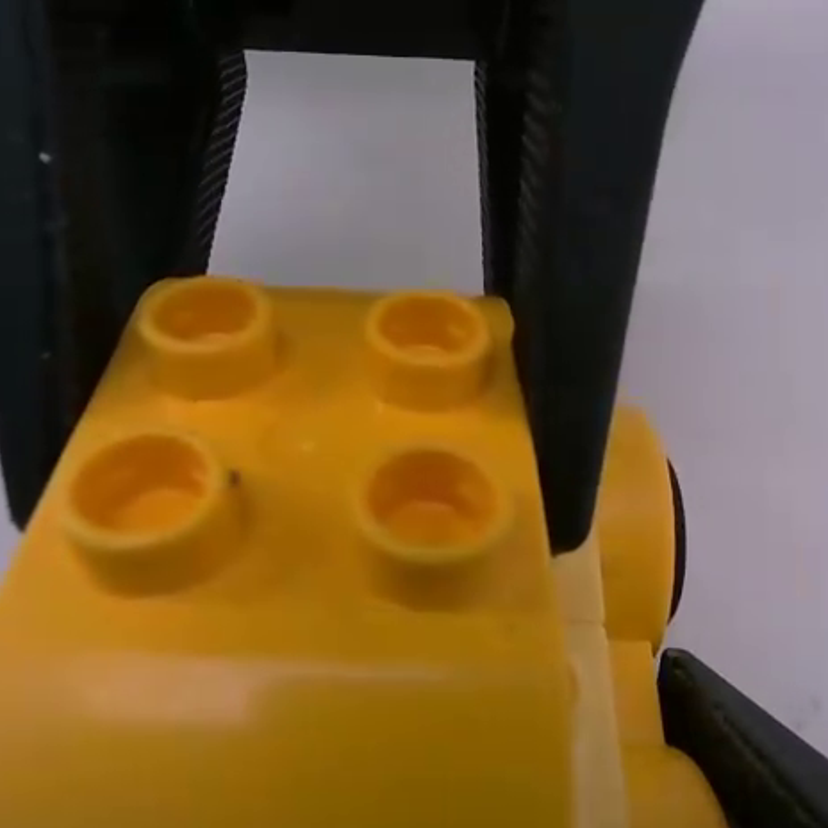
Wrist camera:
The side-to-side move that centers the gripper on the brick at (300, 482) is 0.3 inches to the left.
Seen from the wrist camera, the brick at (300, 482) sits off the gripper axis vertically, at 2.0 inches up.
